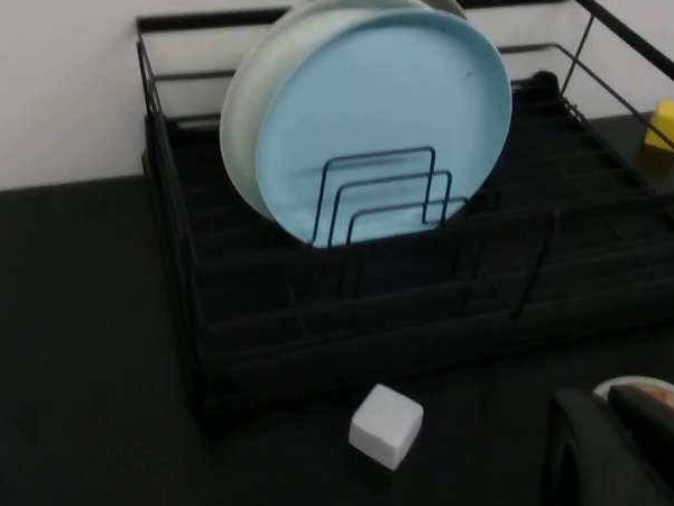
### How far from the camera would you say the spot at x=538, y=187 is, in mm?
642 mm

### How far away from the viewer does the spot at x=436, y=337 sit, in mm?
492 mm

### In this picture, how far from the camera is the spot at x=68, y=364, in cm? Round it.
49 cm

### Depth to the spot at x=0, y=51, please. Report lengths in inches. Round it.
23 in

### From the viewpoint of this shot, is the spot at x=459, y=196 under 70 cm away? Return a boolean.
True

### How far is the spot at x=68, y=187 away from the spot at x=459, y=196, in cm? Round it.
36 cm

